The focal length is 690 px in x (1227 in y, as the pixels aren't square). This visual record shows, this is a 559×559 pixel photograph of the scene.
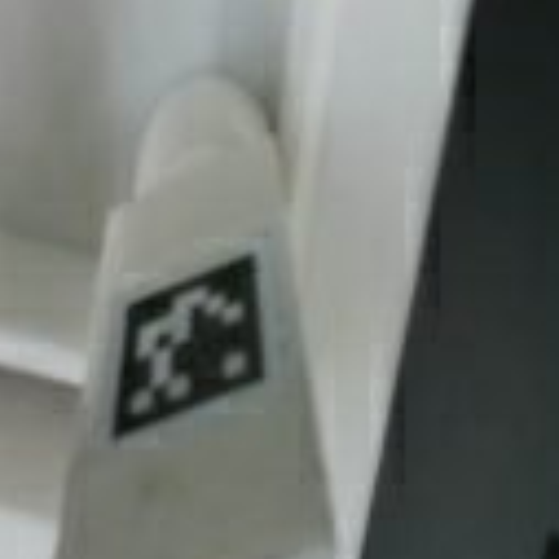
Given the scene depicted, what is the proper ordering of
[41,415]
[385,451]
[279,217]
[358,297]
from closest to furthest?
[279,217] → [358,297] → [41,415] → [385,451]

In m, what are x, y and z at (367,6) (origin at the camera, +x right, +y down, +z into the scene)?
(0.015, -0.027, 0.122)

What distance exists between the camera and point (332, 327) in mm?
137

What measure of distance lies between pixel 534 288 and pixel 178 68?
0.091 metres

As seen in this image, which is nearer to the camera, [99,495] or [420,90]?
[99,495]

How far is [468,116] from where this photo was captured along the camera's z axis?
16.1 centimetres

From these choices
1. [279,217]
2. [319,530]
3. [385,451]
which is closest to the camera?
[319,530]

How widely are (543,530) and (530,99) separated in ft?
0.228

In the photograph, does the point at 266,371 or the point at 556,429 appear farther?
the point at 556,429

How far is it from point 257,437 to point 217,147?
56 mm

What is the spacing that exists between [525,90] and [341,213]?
55mm

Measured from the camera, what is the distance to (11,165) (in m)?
0.150

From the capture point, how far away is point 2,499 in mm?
147

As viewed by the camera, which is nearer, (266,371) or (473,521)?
(266,371)

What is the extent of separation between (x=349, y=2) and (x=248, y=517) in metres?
0.065

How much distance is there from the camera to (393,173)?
130 mm

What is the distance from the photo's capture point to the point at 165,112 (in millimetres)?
147

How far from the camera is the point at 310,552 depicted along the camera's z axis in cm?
7.0

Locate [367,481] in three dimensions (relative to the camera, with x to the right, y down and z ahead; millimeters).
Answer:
(18, 23, 146)

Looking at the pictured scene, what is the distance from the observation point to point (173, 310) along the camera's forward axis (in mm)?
102

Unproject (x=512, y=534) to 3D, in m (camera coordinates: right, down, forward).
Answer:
(0.061, 0.038, 0.195)

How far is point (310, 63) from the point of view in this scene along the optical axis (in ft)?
0.417

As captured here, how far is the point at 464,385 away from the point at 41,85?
110mm
